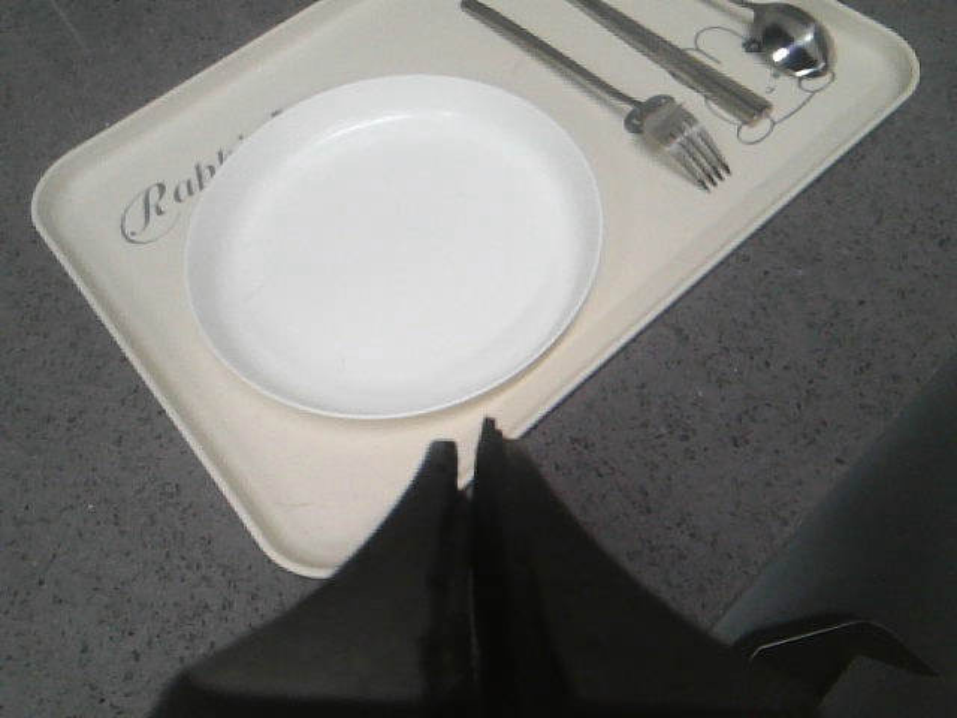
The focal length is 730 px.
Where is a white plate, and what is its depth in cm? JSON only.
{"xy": [394, 247], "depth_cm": 34.0}
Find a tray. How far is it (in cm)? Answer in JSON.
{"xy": [310, 479], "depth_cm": 29.0}
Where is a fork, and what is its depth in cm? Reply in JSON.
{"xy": [669, 127], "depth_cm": 34.7}
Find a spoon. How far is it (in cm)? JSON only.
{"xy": [788, 36], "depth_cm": 37.6}
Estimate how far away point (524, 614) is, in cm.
7.3
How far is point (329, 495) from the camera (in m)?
0.286
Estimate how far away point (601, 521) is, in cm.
27.2
